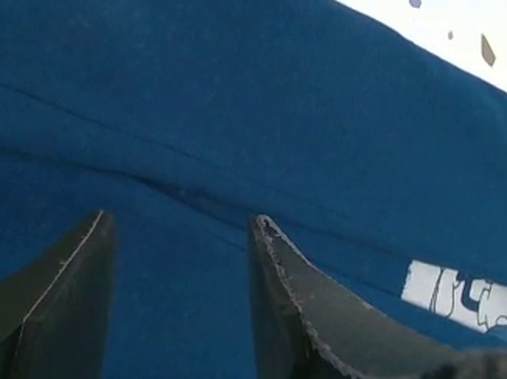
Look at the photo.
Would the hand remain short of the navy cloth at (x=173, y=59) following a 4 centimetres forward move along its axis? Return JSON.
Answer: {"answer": true}
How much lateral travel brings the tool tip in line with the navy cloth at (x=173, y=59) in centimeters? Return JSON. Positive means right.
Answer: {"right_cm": -0.6}
